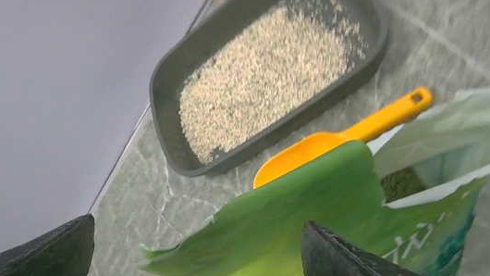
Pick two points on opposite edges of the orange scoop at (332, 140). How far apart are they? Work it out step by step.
Actual span: about 22.0 cm
Opposite edges: (256, 174), (432, 97)
Span in the image = sqrt((432 - 256)^2 + (174 - 97)^2) = 192 px
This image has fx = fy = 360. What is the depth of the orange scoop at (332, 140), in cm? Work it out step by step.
Distance from the camera = focal length * actual span / span in the image = 360 * 22.0 / 192 = 41.2 cm
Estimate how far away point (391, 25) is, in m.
0.477
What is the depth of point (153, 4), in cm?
65.6
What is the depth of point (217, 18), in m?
0.596
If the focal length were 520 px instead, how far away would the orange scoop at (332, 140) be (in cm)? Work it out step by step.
Distance from the camera = focal length * actual span / span in the image = 520 * 22.0 / 192 = 59.6 cm
